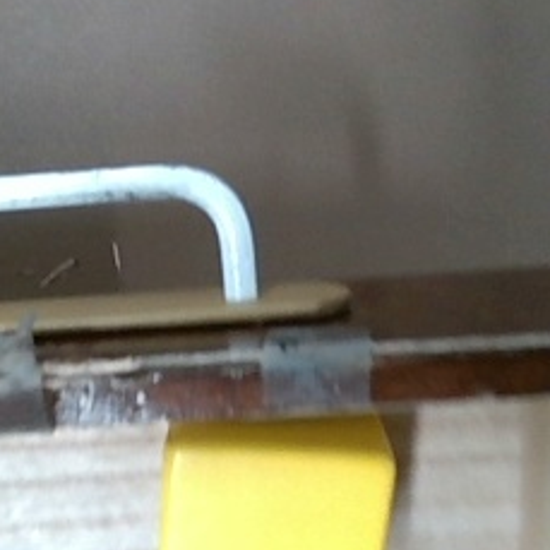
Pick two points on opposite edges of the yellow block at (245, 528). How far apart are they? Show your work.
True size ≈ 4.8 cm
Edge pixels: (163, 522), (388, 541)
Size in pixels = sqrt((388 - 163)^2 + (541 - 522)^2) = 226 px
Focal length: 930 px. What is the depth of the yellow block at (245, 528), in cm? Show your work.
Depth = focal length * true size / size in pixels = 930 * 4.8 / 226 = 19.8 cm
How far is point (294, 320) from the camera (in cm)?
19.7
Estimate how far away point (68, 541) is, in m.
0.259
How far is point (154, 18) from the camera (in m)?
0.334
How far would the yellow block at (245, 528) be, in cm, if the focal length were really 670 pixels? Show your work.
Depth = focal length * true size / size in pixels = 670 * 4.8 / 226 = 14.2 cm
